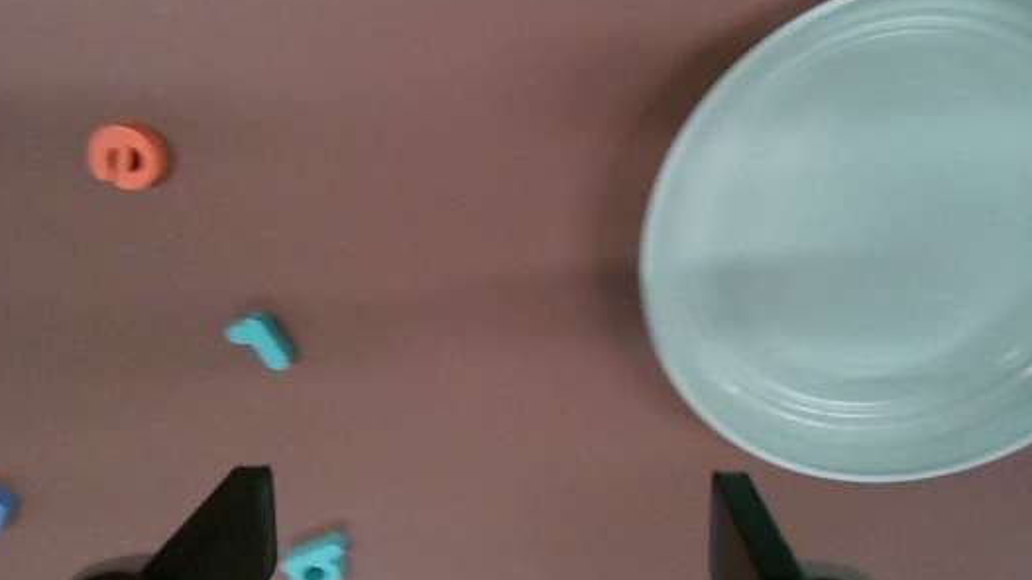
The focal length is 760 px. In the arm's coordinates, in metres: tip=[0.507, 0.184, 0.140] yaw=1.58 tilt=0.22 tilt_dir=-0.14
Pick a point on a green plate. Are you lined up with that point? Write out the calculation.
Green plate: at (918, 221)
Spot straight below the gripper: (529, 244)
Offset right in the picture ≈ 0.150 m
Offset up in the picture ≈ 0.011 m
Picture right, in the arm's axes = (cos(yaw), sin(yaw)) = (cos(1.58), sin(1.58)) = (-0.009, 1.000)
Picture up, in the arm's axes = (-sin(yaw), cos(yaw)) = (-1.000, -0.009)
Move = offset right · picture right + offset up · picture up = 0.150 · (-0.009, 1.000) + 0.011 · (-1.000, -0.009) = (-0.012, 0.150) m
Goal = tip + move = (0.507, 0.184) + (-0.012, 0.150) = (0.495, 0.334) m
Length of the move = √((-0.012)² + 0.150²) = 0.150 m
Lined up (within 0.02 m)? 0.150 ≥ 0.02, so no
